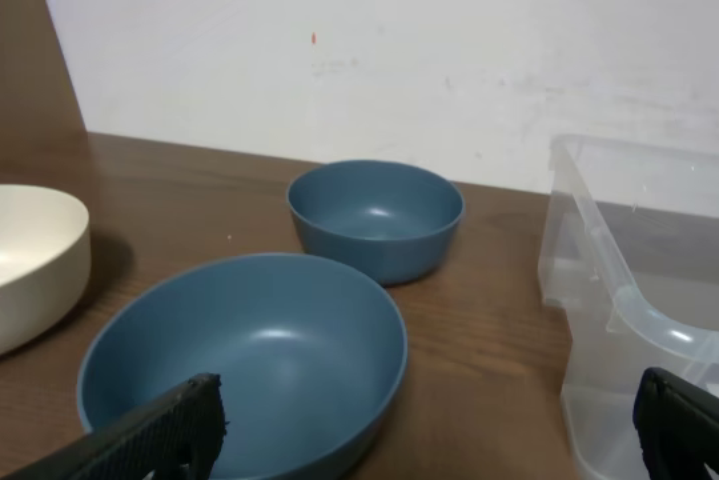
Determine whether the gripper fingers lie to the left or right of the white bowl at (x=40, y=218) in image coordinates. right
Please indicate whether the container at (x=691, y=258) is to the right or left of the gripper jaws in the image. right
